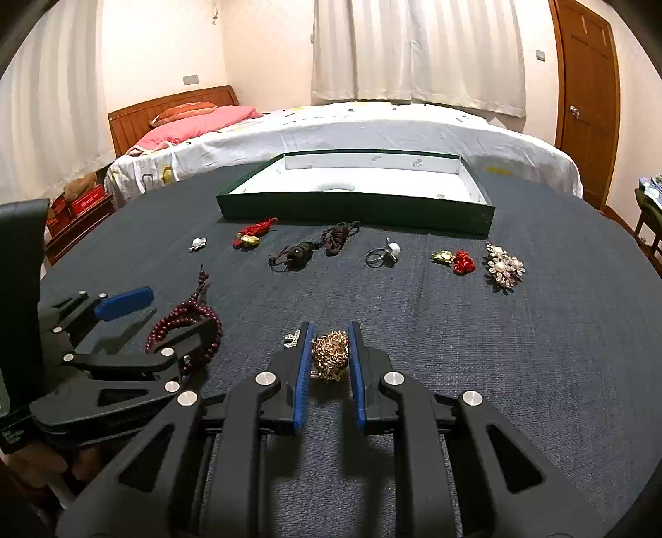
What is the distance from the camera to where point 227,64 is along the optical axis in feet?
5.610

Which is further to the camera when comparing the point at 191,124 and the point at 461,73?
the point at 461,73

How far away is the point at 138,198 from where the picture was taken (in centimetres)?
55.8

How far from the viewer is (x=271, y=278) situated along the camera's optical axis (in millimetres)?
213

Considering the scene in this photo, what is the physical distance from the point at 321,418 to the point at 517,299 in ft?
0.552

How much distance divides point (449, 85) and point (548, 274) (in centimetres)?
185.9

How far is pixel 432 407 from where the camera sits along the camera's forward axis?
0.204ft

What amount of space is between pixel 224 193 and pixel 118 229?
0.301 meters

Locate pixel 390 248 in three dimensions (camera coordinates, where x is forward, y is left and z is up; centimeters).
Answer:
(20.9, -5.0, 1.5)

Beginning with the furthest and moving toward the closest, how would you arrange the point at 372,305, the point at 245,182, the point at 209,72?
the point at 209,72, the point at 245,182, the point at 372,305

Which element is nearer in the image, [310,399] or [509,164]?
[310,399]

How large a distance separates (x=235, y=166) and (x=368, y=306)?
0.642m

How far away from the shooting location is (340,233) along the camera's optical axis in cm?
23.8

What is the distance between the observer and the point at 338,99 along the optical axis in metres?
1.698

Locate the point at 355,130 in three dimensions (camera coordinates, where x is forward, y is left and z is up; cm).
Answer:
(57.8, -6.3, 34.6)

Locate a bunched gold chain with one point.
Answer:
(329,354)

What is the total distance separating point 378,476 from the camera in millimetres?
88

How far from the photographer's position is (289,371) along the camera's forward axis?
0.270ft
